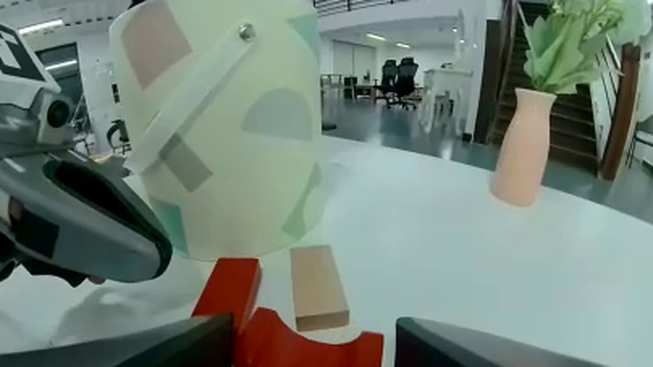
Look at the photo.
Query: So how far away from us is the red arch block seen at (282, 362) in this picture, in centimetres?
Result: 8.7 cm
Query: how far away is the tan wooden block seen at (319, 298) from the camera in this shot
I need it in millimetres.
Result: 132 mm
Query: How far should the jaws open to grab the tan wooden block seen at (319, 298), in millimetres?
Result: 29 mm
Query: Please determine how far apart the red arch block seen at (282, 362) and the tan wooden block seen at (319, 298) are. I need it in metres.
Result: 0.049 m
